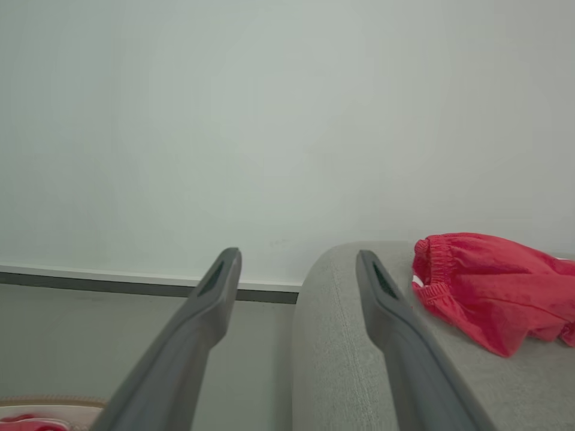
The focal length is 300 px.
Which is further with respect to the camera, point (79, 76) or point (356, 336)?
point (79, 76)

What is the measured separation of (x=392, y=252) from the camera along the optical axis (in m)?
0.437

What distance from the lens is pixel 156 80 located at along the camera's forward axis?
606mm

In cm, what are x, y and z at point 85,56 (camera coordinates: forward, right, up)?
(59.1, -39.1, 30.8)

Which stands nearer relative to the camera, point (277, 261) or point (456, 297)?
point (456, 297)

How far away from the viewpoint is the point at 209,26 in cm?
57.2

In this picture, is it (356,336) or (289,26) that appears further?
(289,26)

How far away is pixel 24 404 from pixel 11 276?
0.566 m

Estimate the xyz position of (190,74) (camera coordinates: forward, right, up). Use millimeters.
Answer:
(602, -190, 277)

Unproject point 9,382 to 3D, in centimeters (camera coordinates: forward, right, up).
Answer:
(54.2, -54.6, -32.6)

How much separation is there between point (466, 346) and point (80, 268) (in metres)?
0.886

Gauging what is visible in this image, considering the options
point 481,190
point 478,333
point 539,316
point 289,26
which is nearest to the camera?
point 539,316

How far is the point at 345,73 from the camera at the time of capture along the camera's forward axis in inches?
23.46

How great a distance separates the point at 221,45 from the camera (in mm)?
583

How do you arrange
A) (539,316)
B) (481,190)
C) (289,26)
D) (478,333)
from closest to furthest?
(539,316), (478,333), (289,26), (481,190)

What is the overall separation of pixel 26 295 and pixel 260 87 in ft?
2.649

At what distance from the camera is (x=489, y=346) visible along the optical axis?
0.833 feet

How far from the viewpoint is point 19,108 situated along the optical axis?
24.63 inches

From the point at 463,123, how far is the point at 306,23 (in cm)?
38.3

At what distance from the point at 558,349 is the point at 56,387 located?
31.40 inches

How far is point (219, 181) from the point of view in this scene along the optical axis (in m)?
0.683

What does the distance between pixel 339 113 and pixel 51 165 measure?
0.645m

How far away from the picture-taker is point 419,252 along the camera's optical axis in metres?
0.352
